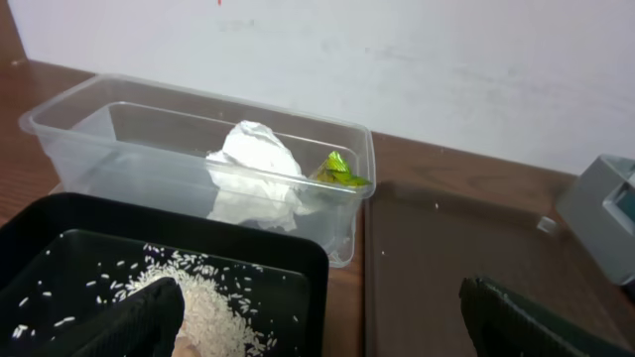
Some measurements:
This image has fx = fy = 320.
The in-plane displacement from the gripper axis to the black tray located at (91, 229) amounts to 229 mm to the left and 114 mm down.
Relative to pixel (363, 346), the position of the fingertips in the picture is higher.
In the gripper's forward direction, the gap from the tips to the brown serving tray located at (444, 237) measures 268 mm.
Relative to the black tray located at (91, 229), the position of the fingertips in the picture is lower.
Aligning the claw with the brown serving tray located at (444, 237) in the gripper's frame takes 160 mm to the right and 177 mm down.
